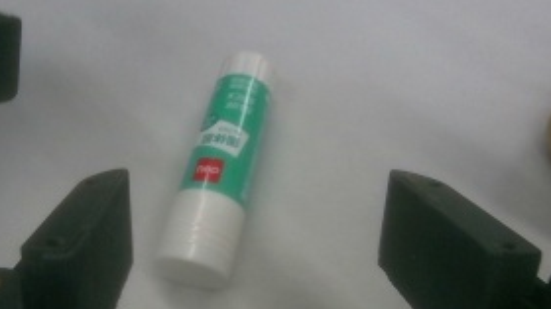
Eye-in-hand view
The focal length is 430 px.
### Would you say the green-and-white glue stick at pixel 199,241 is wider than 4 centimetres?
no

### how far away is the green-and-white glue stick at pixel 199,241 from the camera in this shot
13.4 centimetres

